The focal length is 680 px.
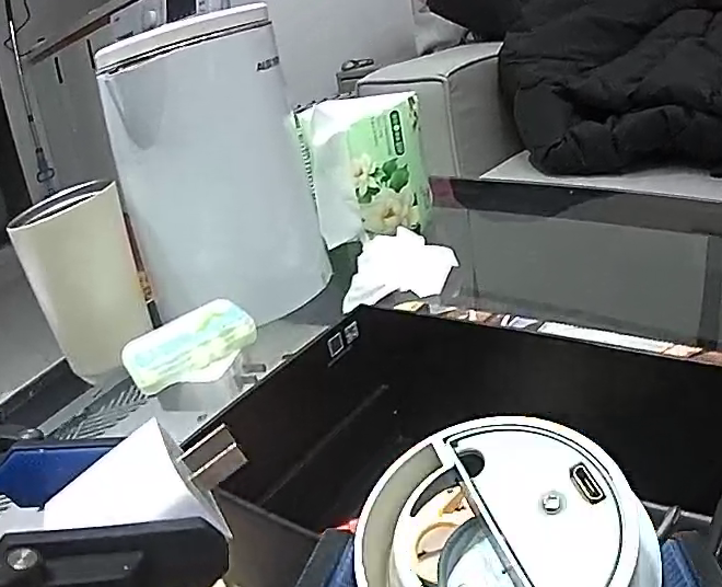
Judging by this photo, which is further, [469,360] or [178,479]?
[469,360]

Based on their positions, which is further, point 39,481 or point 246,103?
point 246,103

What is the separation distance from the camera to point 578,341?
23.1 centimetres

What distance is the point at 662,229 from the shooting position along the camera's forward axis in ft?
1.634

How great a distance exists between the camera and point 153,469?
0.158 meters

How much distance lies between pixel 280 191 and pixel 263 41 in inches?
4.31

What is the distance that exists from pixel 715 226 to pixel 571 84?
0.480m

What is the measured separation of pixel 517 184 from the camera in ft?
2.180

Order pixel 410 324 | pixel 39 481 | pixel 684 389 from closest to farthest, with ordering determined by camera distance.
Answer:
pixel 39 481
pixel 684 389
pixel 410 324

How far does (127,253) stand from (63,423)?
12.5 cm

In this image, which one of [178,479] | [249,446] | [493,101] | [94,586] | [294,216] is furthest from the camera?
[493,101]

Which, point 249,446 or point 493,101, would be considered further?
point 493,101

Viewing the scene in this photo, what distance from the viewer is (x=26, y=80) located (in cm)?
277.9

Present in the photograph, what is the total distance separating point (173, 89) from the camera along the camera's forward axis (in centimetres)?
42.0

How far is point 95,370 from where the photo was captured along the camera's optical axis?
459 millimetres

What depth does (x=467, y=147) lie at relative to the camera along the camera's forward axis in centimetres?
100.3

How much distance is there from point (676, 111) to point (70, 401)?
76.8 centimetres

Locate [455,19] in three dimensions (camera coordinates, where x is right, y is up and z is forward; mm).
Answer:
(158, 529, 1208)

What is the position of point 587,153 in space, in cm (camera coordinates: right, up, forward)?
(30.1, 19.6, 86.7)

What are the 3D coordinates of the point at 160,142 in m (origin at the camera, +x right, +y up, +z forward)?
(-0.139, 0.103, 0.435)

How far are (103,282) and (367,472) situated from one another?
0.819 ft

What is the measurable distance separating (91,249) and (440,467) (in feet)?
1.227

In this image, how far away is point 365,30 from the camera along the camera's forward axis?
1.712 metres
